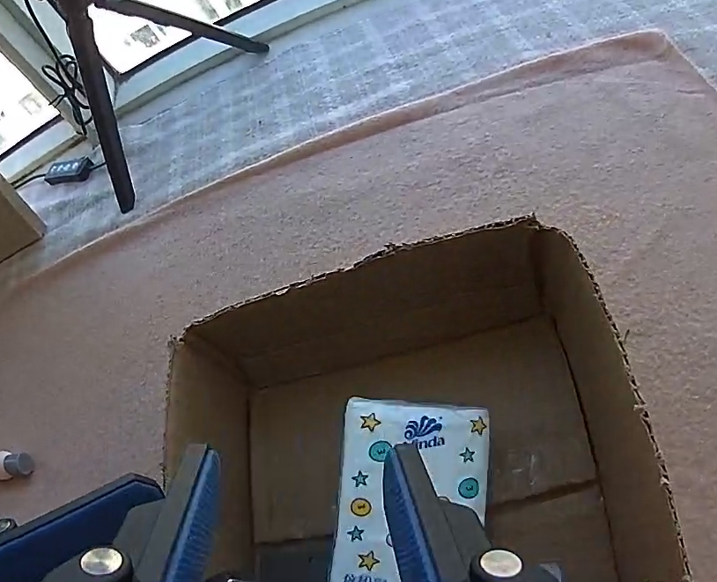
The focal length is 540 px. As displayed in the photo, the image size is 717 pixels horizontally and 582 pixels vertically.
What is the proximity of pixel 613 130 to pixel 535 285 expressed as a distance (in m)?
0.131

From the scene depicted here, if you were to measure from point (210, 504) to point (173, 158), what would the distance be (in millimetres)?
384

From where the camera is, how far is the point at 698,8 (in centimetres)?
32.2

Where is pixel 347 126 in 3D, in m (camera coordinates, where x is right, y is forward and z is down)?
(-0.006, 0.357, -0.111)

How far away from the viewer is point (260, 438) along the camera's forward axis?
0.840 ft

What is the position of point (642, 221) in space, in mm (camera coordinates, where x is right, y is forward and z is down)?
(147, 252, -37)

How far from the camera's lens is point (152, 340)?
0.324 metres

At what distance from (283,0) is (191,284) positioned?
1.032 ft

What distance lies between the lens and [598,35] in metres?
0.337

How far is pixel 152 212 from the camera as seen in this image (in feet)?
1.276

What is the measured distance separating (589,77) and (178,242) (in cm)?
30.0

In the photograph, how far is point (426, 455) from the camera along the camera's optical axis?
0.192m

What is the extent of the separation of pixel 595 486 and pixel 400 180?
0.203 metres

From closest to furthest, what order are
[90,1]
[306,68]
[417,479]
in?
[417,479], [90,1], [306,68]

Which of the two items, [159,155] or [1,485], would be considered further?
[159,155]

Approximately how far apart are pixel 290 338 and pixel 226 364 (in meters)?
0.037

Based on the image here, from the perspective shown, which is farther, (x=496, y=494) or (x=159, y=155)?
(x=159, y=155)

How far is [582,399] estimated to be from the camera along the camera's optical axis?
0.694 feet

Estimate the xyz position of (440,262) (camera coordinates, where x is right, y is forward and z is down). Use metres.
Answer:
(0.033, 0.214, -0.011)

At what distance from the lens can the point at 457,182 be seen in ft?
1.000

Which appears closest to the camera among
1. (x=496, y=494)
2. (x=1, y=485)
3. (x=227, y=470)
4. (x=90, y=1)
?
(x=496, y=494)

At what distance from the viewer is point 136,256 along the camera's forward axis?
0.373 meters

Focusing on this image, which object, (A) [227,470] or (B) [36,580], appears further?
(A) [227,470]
